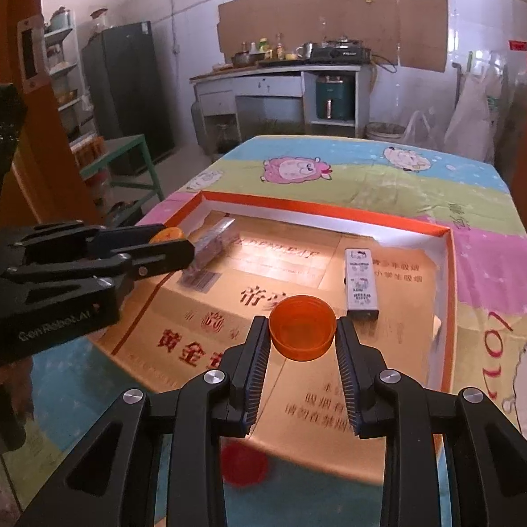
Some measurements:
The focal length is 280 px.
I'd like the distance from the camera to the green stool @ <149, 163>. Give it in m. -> 1.407 m
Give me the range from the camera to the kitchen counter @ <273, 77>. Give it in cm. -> 140.4 cm
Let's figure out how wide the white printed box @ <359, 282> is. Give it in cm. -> 2.4 cm
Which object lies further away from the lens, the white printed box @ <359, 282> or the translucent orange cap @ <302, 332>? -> the white printed box
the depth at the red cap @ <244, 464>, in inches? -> 5.1 in
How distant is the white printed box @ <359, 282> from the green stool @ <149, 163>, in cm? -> 163.6 cm
